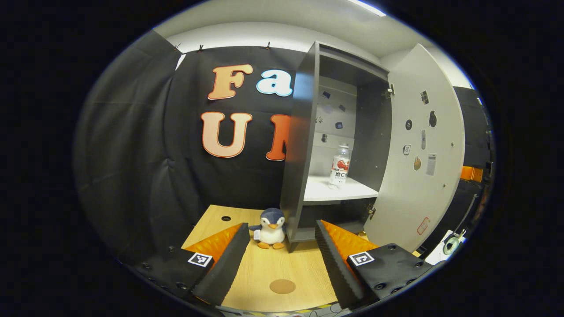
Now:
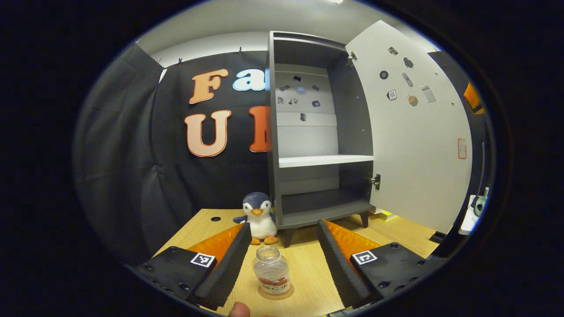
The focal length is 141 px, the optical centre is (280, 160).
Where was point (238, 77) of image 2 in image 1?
[263, 77]
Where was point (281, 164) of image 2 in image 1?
[305, 198]
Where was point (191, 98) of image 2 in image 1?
[211, 94]
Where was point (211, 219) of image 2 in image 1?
[222, 218]
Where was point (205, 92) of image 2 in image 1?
[226, 89]
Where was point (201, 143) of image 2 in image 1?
[217, 143]
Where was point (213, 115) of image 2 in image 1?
[233, 116]
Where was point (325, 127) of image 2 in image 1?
[342, 150]
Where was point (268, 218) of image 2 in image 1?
[280, 229]
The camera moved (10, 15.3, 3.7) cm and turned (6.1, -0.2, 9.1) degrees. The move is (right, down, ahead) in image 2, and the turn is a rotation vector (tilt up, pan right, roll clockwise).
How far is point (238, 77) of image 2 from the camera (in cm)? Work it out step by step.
Match in image 1: (263, 77)
Lens distortion: too large to triangulate
Estimated depth ≈ 80.8 cm
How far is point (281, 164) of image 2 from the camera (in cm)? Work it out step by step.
Match in image 1: (305, 198)
Lens distortion: too large to triangulate
Estimated depth ≈ 37.0 cm
